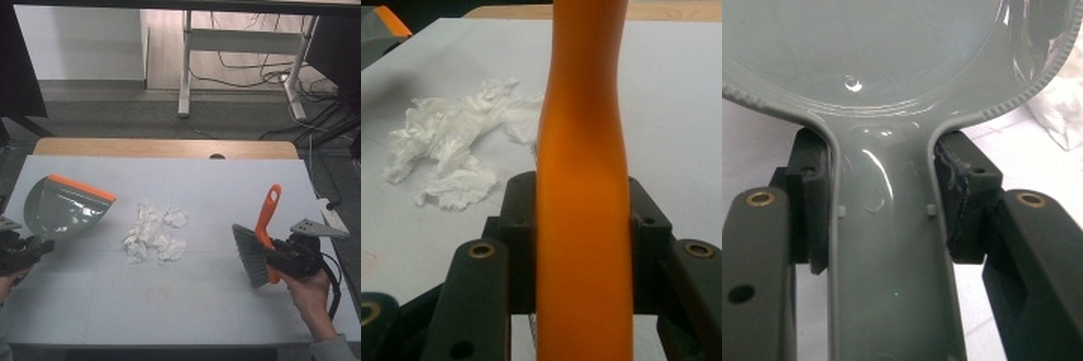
[request] Compute the norm of the vector from the surface at (x=901, y=298) to the surface at (x=951, y=163). No need to be exact.
[reply] 0.04 metres or so.
[request] Estimate the true distance between the surface at (x=979, y=244) and the surface at (x=978, y=320). No need to be exact.
[reply] They're about 0.09 metres apart.
[request] Could you check which is nearer to the camera, the surface at (x=1070, y=23) or the surface at (x=951, y=163)?
[reply] The surface at (x=951, y=163).
[request] Has the dustpan handle @ (x=891, y=248) got more than 0.05 metres of space between it and the camera?
[reply] Yes
[request] Guess how far the surface at (x=764, y=23) is from the lens. No need to be exact.
[reply] Somewhere near 0.11 metres.
